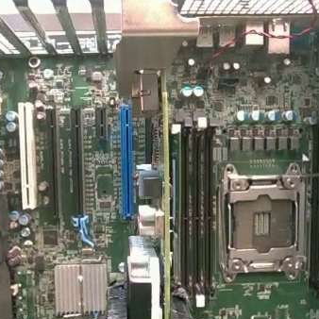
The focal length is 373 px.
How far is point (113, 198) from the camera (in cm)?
31.8
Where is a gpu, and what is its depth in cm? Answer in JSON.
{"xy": [146, 285], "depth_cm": 12.4}
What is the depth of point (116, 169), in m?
0.316
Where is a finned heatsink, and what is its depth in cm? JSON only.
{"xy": [79, 287], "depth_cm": 31.9}
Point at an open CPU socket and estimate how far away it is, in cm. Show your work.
Pixel: (261, 224)
Edges: (260, 176), (261, 272)
Apparent size = sqrt((261 - 260)**2 + (272 - 176)**2) = 96 px
True size ~ 8.4 cm
Depth = focal length * true size / apparent size = 373 * 8.4 / 96 = 32.6 cm
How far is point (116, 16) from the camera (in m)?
0.222
